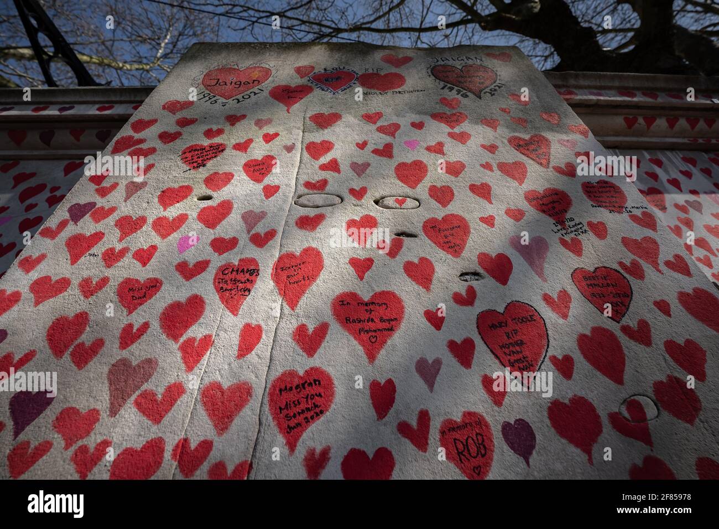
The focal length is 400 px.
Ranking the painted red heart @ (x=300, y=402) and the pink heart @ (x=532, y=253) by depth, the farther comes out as the pink heart.
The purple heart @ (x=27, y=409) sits 36.4 inches from the camera.
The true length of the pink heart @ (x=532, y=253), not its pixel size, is 6.2 inches.
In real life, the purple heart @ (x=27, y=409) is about 5.2 inches long.
